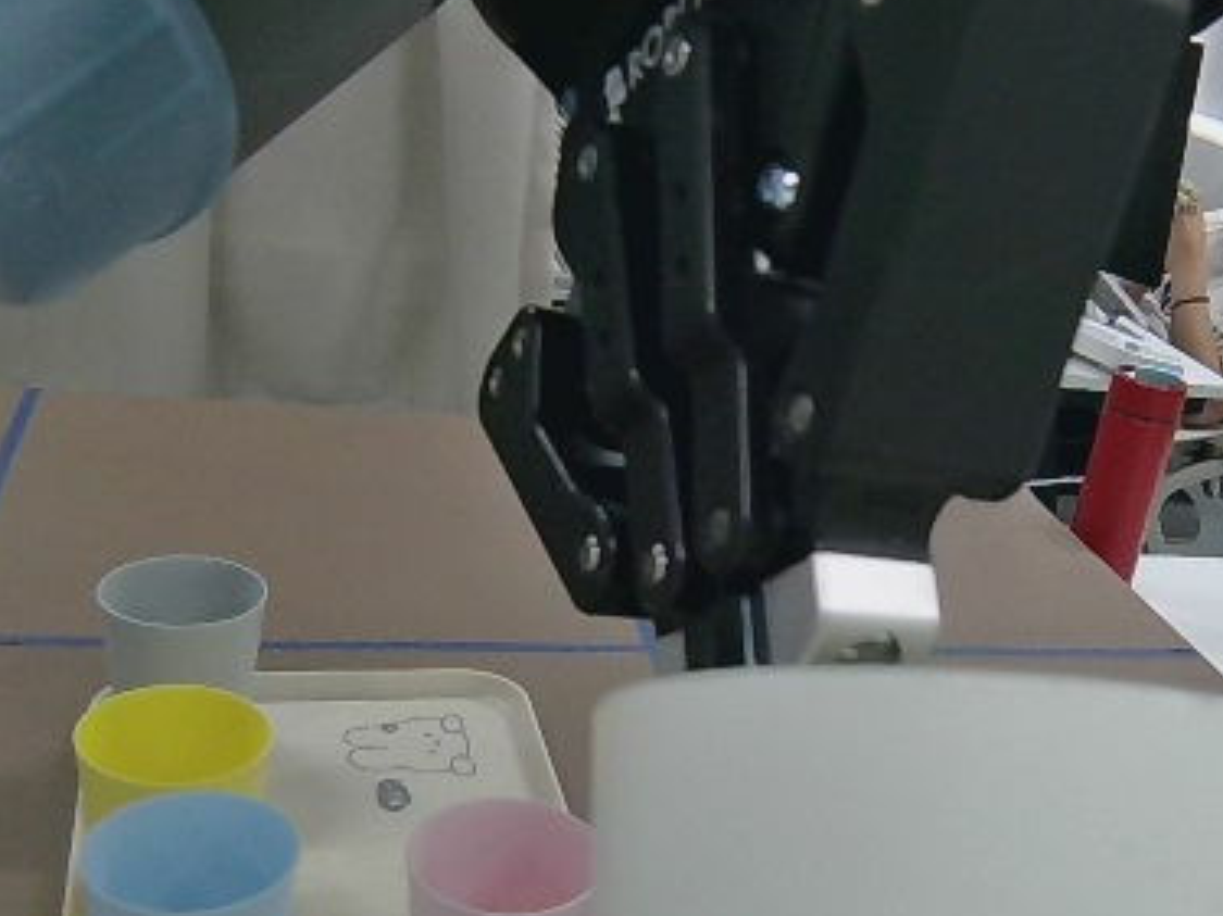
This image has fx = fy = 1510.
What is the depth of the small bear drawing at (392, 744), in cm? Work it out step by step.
True span ≈ 6.1 cm
Opposite edges: (347, 744), (468, 744)
Apparent span = 468 - 347 = 121 px
Depth = focal length * true span / apparent span = 1510 * 6.1 / 121 = 76.1 cm
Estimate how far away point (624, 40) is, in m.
0.218
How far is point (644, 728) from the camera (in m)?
0.135
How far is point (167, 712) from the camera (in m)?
0.643
